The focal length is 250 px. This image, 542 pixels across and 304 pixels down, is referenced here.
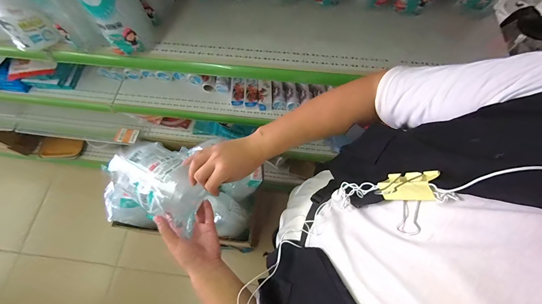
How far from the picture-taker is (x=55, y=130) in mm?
1322

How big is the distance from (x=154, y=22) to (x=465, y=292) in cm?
82.8

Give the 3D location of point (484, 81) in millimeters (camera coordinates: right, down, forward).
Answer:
(229, -76, 268)

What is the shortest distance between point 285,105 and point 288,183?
0.763 m

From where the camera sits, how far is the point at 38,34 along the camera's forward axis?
2.115 feet

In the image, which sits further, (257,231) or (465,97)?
(257,231)

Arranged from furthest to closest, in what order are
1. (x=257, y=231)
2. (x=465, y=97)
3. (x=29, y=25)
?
(x=257, y=231), (x=29, y=25), (x=465, y=97)

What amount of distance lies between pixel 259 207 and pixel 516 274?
1554 mm

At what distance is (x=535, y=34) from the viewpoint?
0.708m

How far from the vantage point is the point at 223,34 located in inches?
32.00

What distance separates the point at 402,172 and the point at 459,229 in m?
0.077

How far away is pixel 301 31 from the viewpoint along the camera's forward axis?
0.758m

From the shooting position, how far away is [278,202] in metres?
1.689

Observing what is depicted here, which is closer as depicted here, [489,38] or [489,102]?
[489,102]

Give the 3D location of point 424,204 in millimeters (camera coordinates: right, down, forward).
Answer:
(141, 48, 230)

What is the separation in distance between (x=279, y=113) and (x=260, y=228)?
962 millimetres

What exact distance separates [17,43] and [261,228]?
139.8cm

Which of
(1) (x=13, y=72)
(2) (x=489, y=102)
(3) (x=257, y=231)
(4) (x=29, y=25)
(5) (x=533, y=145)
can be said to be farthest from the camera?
(3) (x=257, y=231)

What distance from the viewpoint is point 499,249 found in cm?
16.9

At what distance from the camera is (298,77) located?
2.138ft

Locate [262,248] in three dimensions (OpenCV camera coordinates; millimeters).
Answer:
(-57, 621, 1613)

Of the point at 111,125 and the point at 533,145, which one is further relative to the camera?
the point at 111,125

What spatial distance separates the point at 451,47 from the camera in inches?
29.35
